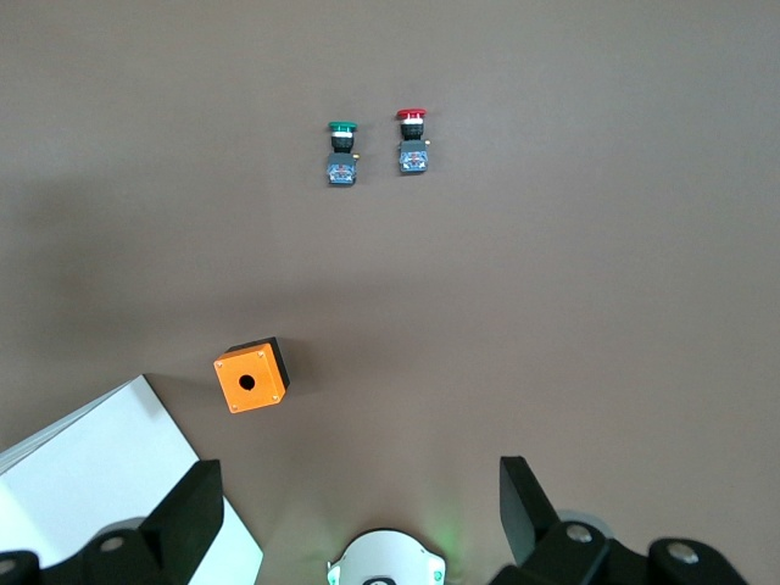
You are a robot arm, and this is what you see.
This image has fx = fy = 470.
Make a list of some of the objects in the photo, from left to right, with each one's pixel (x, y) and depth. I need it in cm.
- white box: [115, 458], 57.2 cm
- orange box: [254, 374], 63.4 cm

